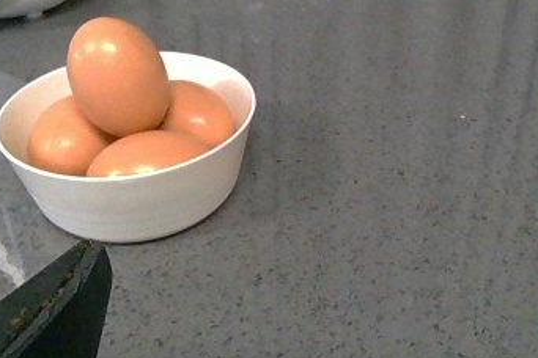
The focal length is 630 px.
### Is the Euclidean distance from the gripper fingertips to the egg seen at (118, 74) at most 390 millimeters?
A. No
B. Yes
B

### For moving the egg seen at (118, 74) to the bowl seen at (137, 200), state the direction in the image: up or down.
A. up
B. down
B

### Looking at this image, would you say the gripper sits to the right of the bowl seen at (137, 200)?
A. Yes
B. No
A

### Advancing 200 millimeters: do the gripper fingertips stop short of the bowl seen at (137, 200)?
A. Yes
B. No
B

